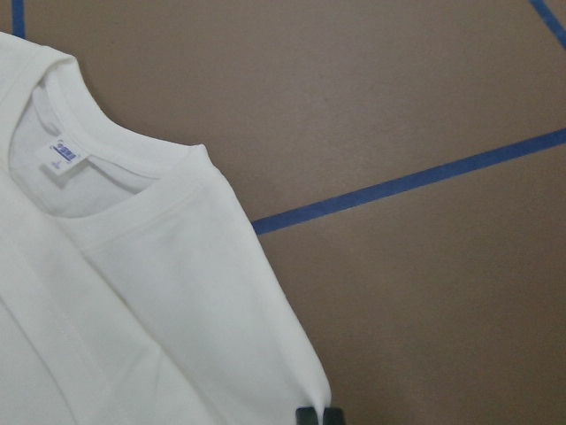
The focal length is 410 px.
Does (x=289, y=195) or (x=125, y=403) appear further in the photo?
(x=289, y=195)

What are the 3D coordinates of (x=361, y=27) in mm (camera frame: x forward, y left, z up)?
(316, -60, 142)

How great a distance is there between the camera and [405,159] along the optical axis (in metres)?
0.270

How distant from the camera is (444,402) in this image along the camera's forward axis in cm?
21.3

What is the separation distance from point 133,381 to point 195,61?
22.7 centimetres

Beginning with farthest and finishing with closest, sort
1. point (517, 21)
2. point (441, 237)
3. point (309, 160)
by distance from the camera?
point (517, 21) → point (309, 160) → point (441, 237)

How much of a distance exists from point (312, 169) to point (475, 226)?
0.350 feet

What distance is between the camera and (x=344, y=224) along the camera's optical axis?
0.836ft

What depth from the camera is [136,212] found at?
0.821 ft

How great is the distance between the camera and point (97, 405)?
21.7cm

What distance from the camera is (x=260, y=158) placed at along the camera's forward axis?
0.277 metres

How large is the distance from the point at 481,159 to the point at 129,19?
292mm

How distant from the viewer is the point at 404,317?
0.231 metres

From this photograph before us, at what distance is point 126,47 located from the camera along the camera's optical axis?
32.3cm

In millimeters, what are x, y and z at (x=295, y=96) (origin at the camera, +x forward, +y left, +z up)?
(295, -9, 82)

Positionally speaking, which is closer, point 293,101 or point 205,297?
point 205,297

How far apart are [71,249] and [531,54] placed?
0.342m

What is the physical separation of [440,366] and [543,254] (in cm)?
9.2

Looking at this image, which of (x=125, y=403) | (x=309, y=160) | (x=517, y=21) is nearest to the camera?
(x=125, y=403)

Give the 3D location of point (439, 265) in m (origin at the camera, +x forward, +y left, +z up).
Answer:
(0.241, -0.092, -0.032)

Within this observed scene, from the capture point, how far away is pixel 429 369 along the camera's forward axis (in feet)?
0.721

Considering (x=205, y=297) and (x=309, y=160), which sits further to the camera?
(x=309, y=160)

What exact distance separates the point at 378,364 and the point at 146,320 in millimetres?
133
